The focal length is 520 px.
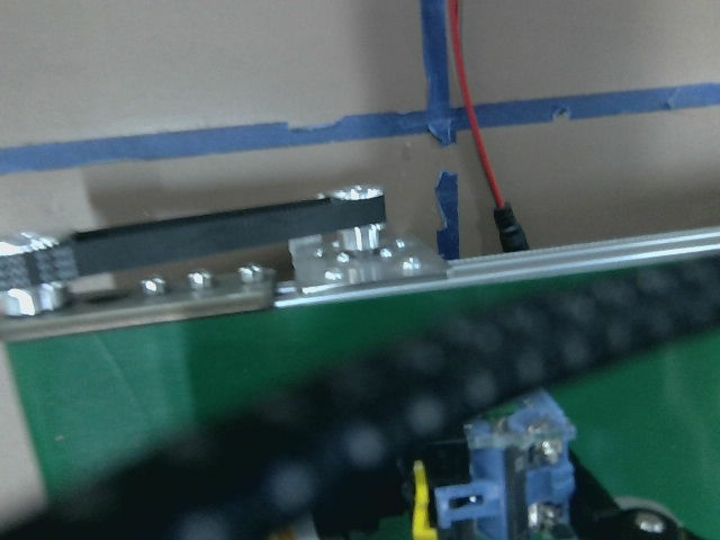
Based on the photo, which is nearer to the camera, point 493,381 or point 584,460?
point 493,381

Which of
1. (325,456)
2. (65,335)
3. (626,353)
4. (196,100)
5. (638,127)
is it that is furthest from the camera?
(638,127)

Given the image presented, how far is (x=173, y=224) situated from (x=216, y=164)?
0.06m

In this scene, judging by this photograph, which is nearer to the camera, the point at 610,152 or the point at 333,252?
the point at 333,252

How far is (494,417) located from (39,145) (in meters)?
0.19

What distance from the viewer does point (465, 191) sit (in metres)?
0.23

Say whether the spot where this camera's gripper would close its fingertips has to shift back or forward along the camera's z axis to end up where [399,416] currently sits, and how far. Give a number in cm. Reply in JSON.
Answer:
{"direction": "back", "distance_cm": 3.8}

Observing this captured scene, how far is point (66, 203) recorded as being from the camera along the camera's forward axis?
0.672 ft

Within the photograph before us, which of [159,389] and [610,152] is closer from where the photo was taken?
[159,389]

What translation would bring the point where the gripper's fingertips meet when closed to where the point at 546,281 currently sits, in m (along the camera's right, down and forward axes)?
(0.044, -0.054, 0.000)

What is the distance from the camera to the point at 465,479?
0.12 m

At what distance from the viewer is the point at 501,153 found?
8.79 inches

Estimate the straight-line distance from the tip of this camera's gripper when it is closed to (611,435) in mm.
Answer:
74

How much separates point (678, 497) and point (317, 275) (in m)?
0.15

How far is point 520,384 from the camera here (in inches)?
5.35

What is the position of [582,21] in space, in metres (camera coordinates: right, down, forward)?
(0.090, -0.103, 0.214)

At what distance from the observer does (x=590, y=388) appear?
6.74 inches

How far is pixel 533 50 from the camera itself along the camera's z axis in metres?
0.21

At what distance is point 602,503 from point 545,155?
6.15 inches

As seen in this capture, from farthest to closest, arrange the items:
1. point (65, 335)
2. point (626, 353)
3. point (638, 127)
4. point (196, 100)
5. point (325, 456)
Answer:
point (638, 127) → point (196, 100) → point (626, 353) → point (65, 335) → point (325, 456)

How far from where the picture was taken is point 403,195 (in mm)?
222

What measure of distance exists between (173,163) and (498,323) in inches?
5.51

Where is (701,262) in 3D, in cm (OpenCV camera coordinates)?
(10.7, -0.3, 16.5)

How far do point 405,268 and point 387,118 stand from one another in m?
0.08

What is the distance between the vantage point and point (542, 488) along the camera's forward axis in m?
0.11

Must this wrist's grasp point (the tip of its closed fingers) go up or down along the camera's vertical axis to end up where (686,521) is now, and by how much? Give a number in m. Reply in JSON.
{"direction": "down", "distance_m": 0.033}

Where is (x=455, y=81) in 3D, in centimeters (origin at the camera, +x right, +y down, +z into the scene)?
(3.8, -7.8, 21.3)
